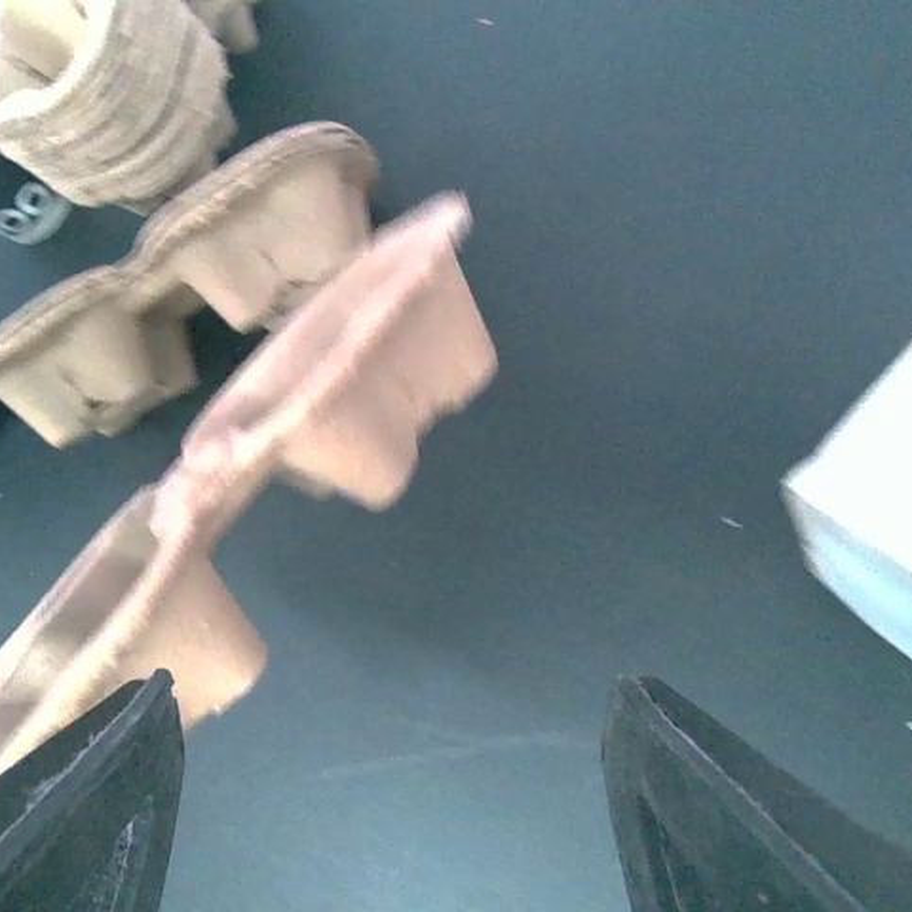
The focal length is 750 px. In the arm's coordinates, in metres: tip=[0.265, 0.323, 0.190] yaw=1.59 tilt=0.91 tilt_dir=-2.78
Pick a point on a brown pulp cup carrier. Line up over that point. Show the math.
Brown pulp cup carrier: at (94, 352)
Going straight down, the gripper lands at: (606, 740)
Gap right in the picture ≈ -0.189 m
Gap up in the picture ≈ 0.159 m
Picture right, in the arm's axes = (cos(yaw), sin(yaw)) = (cos(1.59), sin(1.59)) = (-0.019, 1.000)
Picture up, in the arm's axes = (-sin(yaw), cos(yaw)) = (-1.000, -0.019)
Move = gap right · picture right + gap up · picture up = -0.189 · (-0.019, 1.000) + 0.159 · (-1.000, -0.019) = (-0.155, -0.192) m
Target = tip + move = (0.265, 0.323) + (-0.155, -0.192) = (0.110, 0.131) m
Distance to move = √((-0.155)² + (-0.192)²) = 0.247 m
Lined up to begin with (within 0.02 m)? 0.247 ≥ 0.02, so no
